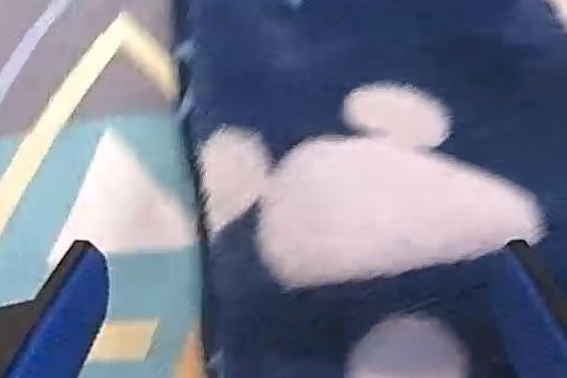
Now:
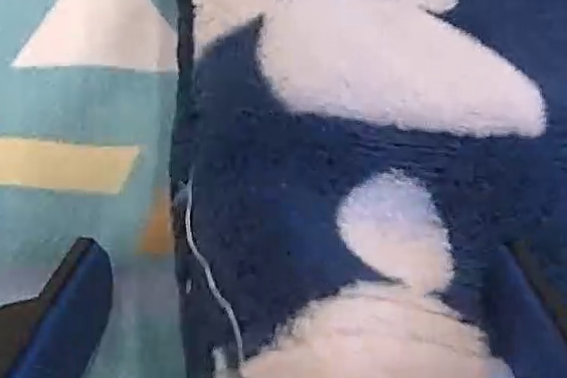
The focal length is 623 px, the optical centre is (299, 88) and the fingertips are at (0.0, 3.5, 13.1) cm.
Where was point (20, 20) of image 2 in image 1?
[50, 221]
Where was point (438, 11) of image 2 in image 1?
[431, 145]
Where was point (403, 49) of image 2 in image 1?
[396, 197]
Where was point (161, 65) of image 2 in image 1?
[181, 244]
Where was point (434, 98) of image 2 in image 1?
[429, 238]
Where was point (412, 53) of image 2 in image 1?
[405, 198]
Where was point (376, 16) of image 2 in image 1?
[367, 169]
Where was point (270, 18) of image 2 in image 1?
[266, 200]
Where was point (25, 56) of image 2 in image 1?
[59, 252]
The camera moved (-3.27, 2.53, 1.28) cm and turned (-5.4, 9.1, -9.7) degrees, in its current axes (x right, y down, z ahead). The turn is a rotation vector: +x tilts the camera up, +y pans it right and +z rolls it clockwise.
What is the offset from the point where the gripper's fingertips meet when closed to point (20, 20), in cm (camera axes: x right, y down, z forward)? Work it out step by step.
Same point in image 1: (50, 221)
Lens distortion: large, but it mostly cancels out here
Corrected for the turn = (50, 221) rotated by (5.4, -9.1, 9.7) degrees = (-85, 114)
Parallax in x = -85 − 20 = -105 px
Pixels from centre = -85 − 299 = -384 px
Depth = (focal length × move right − pixels from centre × move ahead) ÷ parallax = (623 × (-3.27) − (-384) × 1.28) ÷ (-105) = (-2037.21 − (-491.52)) ÷ (-105) = -1545.69 ÷ (-105) = 14.7 cm
Right of the camera ≈ -7.2 cm
Down from the camera ≈ -1.8 cm
Offset = (right, down, depth) − fingertips = (-7.2, -1.8, 14.7) − (0.0, 3.5, 13.1) = (-7.2, -5.3, 1.6) cm
Would the fingertips close on that exact spot? no
